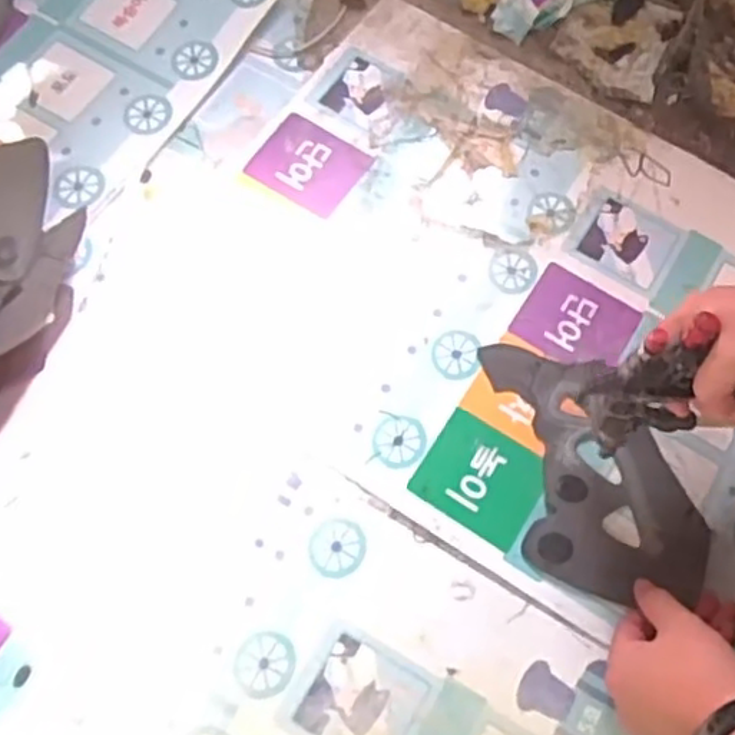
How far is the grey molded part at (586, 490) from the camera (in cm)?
61.4
